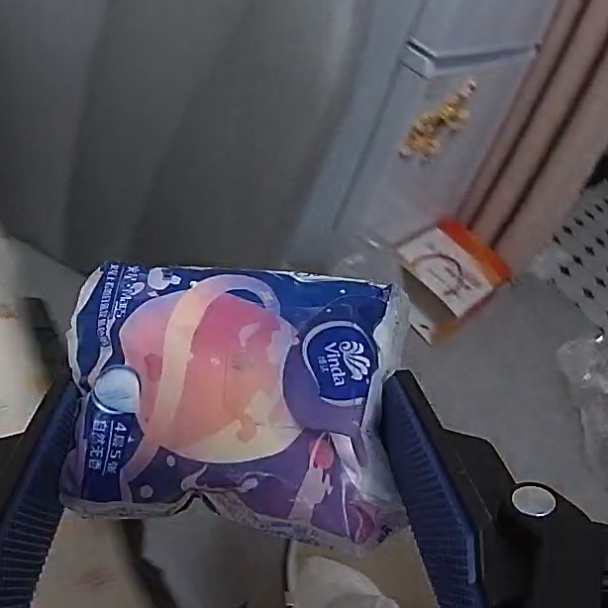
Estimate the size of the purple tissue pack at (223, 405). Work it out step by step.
True span ~ 5.4 cm
Endpoints: (80, 397), (377, 414)
Span in the image = sqrt((377 - 80)**2 + (414 - 397)**2) = 297 px
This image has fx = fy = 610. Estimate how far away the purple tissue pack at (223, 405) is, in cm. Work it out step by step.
Distance = focal length * true span / span in the image = 610 * 5.4 / 297 = 11.1 cm
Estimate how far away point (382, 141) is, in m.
1.008
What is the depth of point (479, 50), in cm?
95.6
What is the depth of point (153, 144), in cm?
50.6
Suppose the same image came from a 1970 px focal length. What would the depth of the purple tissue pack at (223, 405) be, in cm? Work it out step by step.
Distance = focal length * true span / span in the image = 1970 * 5.4 / 297 = 35.8 cm
